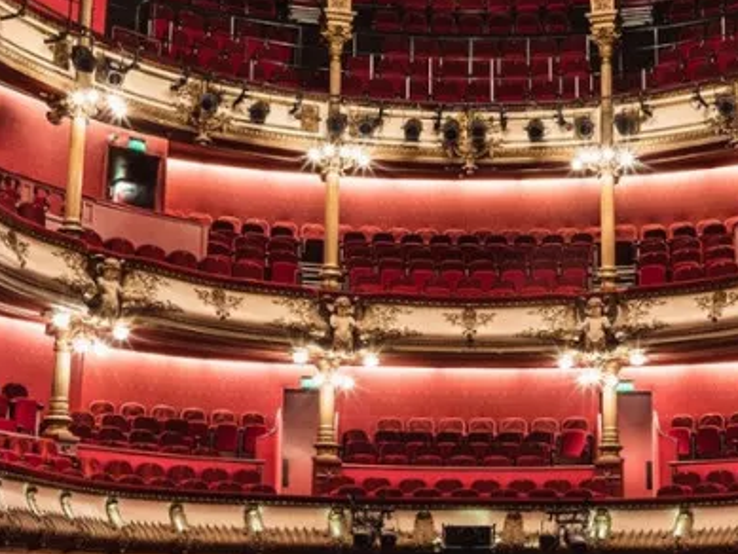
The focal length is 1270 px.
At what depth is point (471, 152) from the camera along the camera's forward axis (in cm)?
2270

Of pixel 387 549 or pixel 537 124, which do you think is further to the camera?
pixel 537 124

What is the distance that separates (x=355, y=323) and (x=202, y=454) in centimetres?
326

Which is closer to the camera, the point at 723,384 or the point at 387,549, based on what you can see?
the point at 387,549

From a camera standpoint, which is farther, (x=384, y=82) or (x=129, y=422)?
(x=384, y=82)

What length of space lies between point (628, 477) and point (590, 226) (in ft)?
16.6

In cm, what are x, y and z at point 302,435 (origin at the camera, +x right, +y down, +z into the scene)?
(-111, 272, 2195)

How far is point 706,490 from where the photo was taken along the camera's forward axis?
59.6ft

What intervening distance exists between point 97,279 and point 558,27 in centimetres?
1127

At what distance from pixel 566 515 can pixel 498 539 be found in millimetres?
1061

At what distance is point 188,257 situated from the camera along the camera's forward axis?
71.3 ft

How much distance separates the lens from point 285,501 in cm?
1844

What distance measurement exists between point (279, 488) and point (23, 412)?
15.1 feet

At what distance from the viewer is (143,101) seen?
21.4 m

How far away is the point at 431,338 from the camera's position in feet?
70.1

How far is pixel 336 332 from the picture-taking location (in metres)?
21.1

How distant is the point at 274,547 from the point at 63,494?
350 cm

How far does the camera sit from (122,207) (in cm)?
2217

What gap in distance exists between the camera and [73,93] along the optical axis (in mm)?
20422

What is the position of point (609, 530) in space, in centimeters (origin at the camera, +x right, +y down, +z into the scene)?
(351, 368, 1826)

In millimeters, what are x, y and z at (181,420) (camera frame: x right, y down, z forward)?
(-3005, 2319, 20863)
